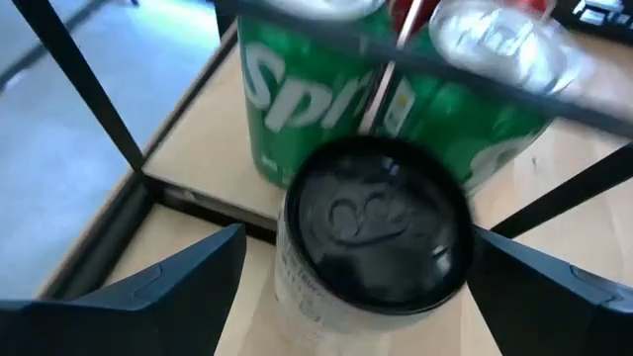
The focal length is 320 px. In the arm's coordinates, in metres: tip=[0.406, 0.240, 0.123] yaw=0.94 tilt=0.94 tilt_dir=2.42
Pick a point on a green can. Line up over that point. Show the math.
Green can: at (473, 129)
Spot straight below the gripper: (349, 237)
Error right in the image ≈ 0.042 m
Error up in the image ≈ 0.033 m
Image right, in the arm's axes = (cos(yaw), sin(yaw)) = (cos(0.94), sin(0.94)) = (0.590, 0.808)
Image up, in the arm's axes = (-sin(yaw), cos(yaw)) = (-0.808, 0.590)
Move = error right × image right + error up × image up = 0.042 × (0.590, 0.808) + 0.033 × (-0.808, 0.590) = (-0.002, 0.053) m
New position = tip + move = (0.406, 0.240) + (-0.002, 0.053) = (0.404, 0.293) m
Distance to move = √((-0.002)² + 0.053²) = 0.053 m
Lined up to begin with (within 0.02 m)? 0.053 ≥ 0.02, so no
